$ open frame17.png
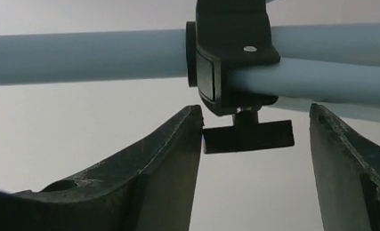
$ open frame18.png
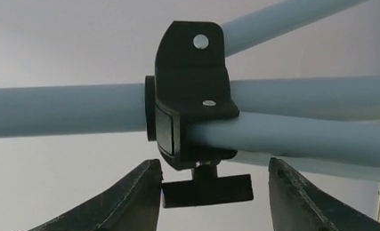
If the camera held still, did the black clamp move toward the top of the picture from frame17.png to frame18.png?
no
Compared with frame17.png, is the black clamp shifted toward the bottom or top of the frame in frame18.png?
bottom
